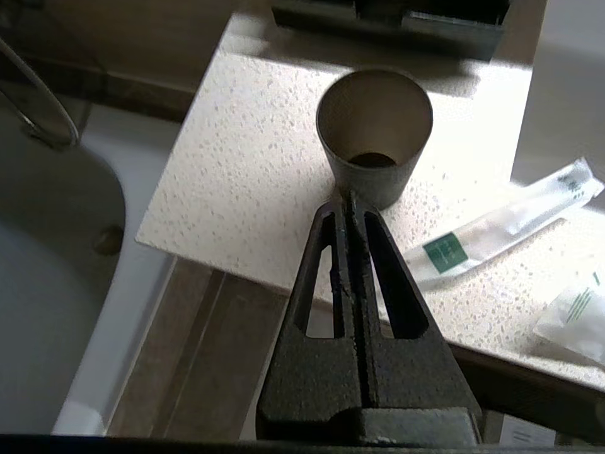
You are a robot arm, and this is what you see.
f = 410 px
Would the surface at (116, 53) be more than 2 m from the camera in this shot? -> nope
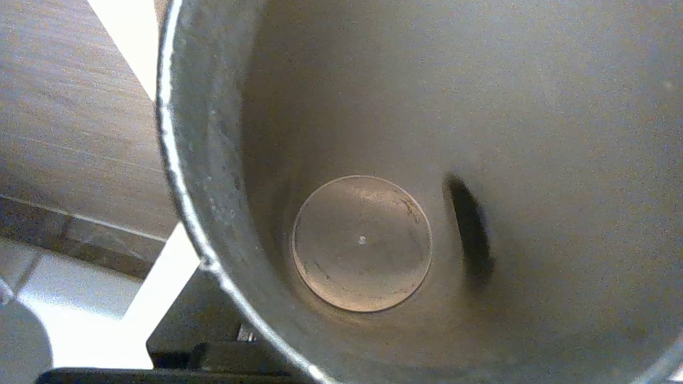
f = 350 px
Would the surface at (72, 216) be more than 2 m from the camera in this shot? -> nope
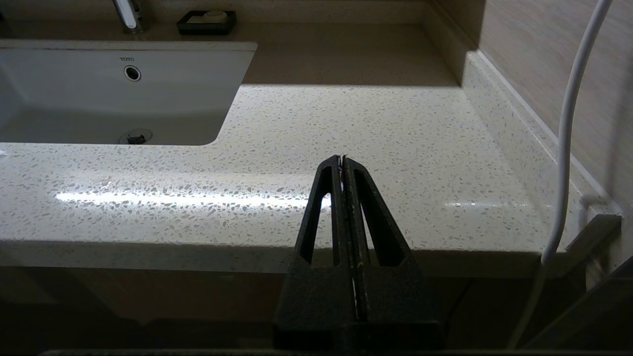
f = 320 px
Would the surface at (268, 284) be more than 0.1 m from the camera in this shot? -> yep
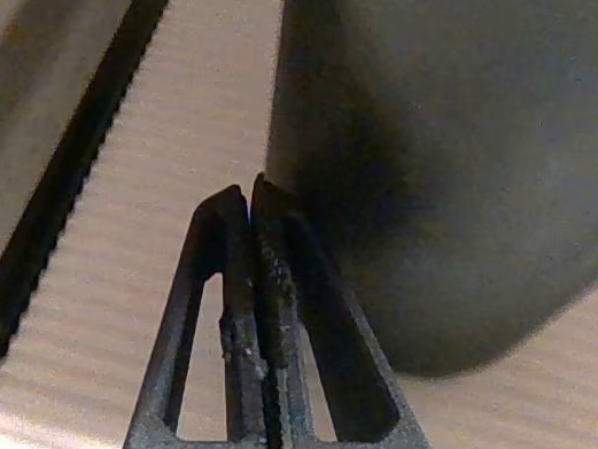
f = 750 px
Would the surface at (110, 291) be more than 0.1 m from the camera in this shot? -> yep
